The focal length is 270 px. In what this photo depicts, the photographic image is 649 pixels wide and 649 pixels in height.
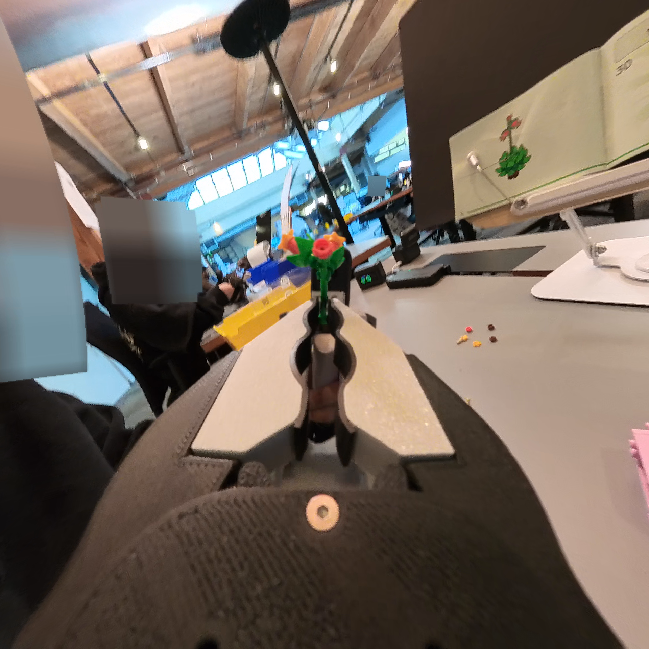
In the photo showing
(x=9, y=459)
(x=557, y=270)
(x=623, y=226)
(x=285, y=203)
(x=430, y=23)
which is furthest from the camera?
(x=285, y=203)

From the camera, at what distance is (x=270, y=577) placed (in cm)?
4.2

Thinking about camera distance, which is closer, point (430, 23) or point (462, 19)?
point (462, 19)

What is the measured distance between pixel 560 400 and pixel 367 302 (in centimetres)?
46.2

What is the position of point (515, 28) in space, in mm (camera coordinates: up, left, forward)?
(299, -192, 275)

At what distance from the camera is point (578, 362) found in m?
0.255

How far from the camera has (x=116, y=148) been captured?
14.693 feet

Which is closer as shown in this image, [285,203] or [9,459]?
[9,459]

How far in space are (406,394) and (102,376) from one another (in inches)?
210.24

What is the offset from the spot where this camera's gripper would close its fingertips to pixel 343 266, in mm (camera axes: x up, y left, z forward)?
(51, -22, 151)

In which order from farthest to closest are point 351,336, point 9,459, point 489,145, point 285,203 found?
point 285,203 > point 489,145 > point 9,459 > point 351,336

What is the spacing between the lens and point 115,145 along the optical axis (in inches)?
172.65

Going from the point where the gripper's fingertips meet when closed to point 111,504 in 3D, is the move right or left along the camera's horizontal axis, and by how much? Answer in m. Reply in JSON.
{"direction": "left", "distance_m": 0.043}

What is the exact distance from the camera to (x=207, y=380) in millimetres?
83

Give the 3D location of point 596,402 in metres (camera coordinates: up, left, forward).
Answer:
(-0.062, -0.216, 0.216)

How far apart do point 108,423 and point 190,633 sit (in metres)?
0.448

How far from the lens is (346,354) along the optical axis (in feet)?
0.323

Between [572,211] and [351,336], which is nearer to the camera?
[351,336]

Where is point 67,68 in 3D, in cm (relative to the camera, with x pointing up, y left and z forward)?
(268.6, 269.3, 285.6)

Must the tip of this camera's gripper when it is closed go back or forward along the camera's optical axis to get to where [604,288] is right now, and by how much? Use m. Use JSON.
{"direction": "forward", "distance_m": 0.167}

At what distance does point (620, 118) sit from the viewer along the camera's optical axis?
22.5 centimetres

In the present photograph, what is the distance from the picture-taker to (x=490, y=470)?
0.060 metres

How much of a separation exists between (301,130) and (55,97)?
2876 mm

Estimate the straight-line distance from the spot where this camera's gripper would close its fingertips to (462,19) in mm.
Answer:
401

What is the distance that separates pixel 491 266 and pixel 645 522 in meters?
0.450

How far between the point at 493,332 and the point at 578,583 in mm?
355

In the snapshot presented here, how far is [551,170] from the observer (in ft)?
0.879
